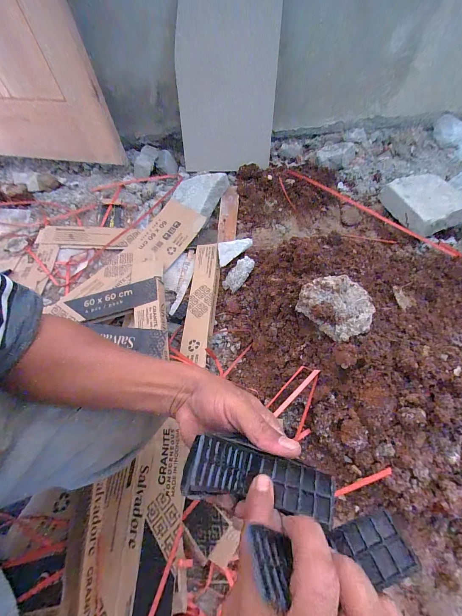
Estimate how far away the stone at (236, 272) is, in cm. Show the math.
Edges: (247, 256), (225, 290)
Actual span ≈ 11.6 cm
Span in pixels = √((247 − 225)² + (290 − 256)²) = 40 px
Focal length ≈ 260 px
Distance from the camera = focal length × actual span ÷ span in pixels = 260 × 11.6 ÷ 40 = 75.4 cm
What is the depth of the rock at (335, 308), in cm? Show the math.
Edges: (308, 282), (367, 331)
Actual span ≈ 16.0 cm
Span in pixels = √((367 − 308)² + (331 − 282)²) = 77 px
Distance from the camera = focal length × actual span ÷ span in pixels = 260 × 16.0 ÷ 77 = 54.0 cm
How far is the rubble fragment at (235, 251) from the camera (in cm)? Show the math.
Edges: (217, 251), (252, 244)
Actual span ≈ 10.9 cm
Span in pixels = √((252 − 217)² + (251 − 244)²) = 36 px
Distance from the camera = focal length × actual span ÷ span in pixels = 260 × 10.9 ÷ 36 = 78.7 cm
